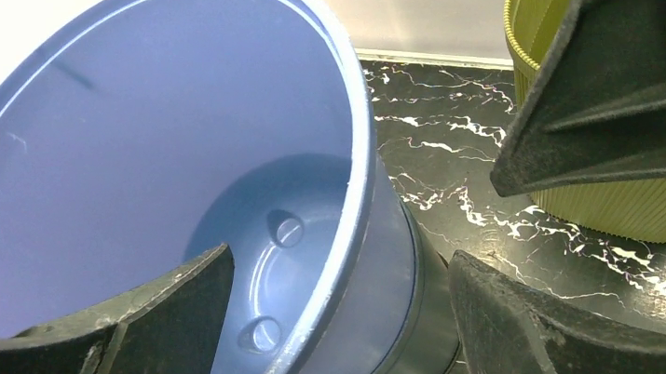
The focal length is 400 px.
Q1. Is the pixel column number of the yellow ribbed basket at (657, 210) lower than that of the image's centre column?
A1. No.

Q2. If the camera were level and pointing due south, would the yellow ribbed basket at (657, 210) be toward the east or west?
A2. West.

